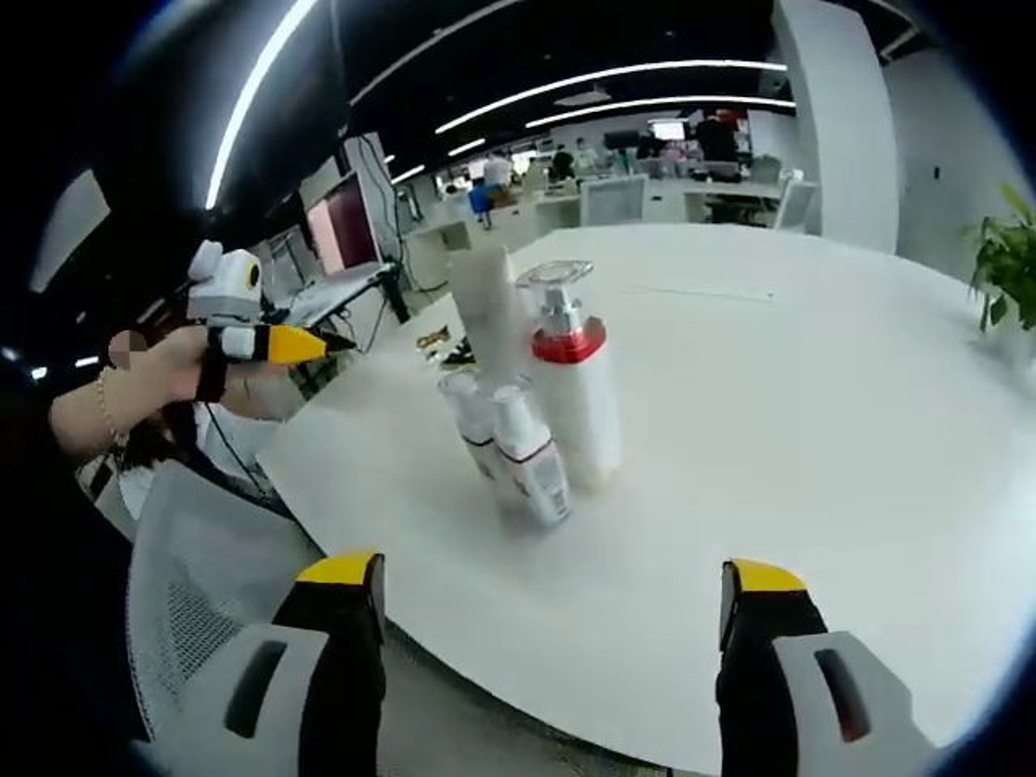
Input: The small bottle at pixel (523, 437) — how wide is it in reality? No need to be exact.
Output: Roughly 3 cm
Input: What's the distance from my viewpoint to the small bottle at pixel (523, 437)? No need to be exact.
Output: Roughly 19 cm
